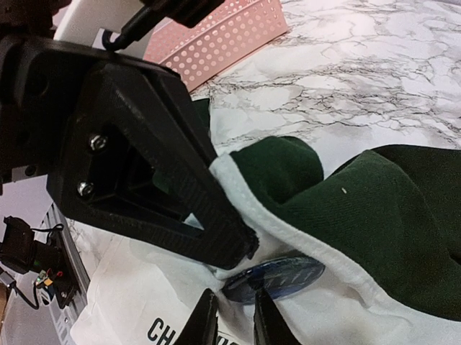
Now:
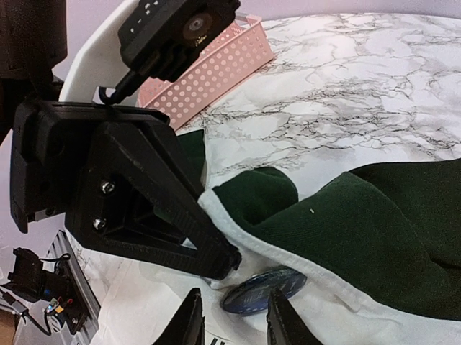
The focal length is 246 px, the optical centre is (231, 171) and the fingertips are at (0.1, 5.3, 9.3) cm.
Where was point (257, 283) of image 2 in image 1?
[267, 271]
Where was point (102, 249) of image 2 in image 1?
[86, 220]
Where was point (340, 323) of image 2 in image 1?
[351, 319]
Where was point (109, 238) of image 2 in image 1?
[95, 208]
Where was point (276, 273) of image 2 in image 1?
[291, 261]
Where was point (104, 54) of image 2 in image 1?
out of view
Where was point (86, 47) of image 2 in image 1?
out of view
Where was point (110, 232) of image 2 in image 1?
[97, 200]
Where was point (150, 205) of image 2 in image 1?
[150, 171]
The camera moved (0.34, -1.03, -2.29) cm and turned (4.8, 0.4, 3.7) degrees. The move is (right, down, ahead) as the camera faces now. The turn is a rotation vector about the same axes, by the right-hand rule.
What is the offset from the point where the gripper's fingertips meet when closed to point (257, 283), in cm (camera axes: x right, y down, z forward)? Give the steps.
Same point in image 1: (267, 271)
Lens distortion: small
With the camera's turn undone = (267, 271) rotated by (-4.8, -0.4, -3.7) degrees = (274, 293)
Shift in x = 274 - 257 = 17 px
Pixels from centre = 274 - 231 = 43 px
Depth = (focal length × move right - pixels from centre × move ahead) / shift = (246 × 0.34 - 43 × (-2.29)) / 17 = (83.64 - (-98.47)) / 17 = 182.11 / 17 = 10.7 cm
Right of the camera ≈ 1.2 cm
Down from the camera ≈ 5.3 cm
From the fingertips = (right, down, depth) - fingertips = (1.2, 5.3, 10.7) - (0.1, 5.3, 9.3) = (1.1, 0.0, 1.4) cm
Would the fingertips close on that exact spot? maybe
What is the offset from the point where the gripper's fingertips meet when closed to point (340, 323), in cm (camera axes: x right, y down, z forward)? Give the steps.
Same point in image 1: (351, 319)
Lens distortion: too large to triangulate
Depth by eye ≈ 15.5 cm
Right of the camera ≈ 8.5 cm
Down from the camera ≈ 11.9 cm
From the fingertips = (right, down, depth) - fingertips = (8.5, 11.9, 15.5) - (0.1, 5.3, 9.3) = (8.4, 6.6, 6.2) cm
Would the fingertips close on that exact spot? no
